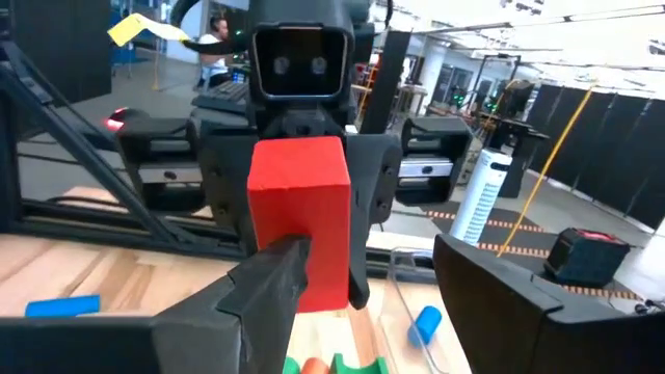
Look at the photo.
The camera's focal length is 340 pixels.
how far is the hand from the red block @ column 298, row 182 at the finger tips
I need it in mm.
32
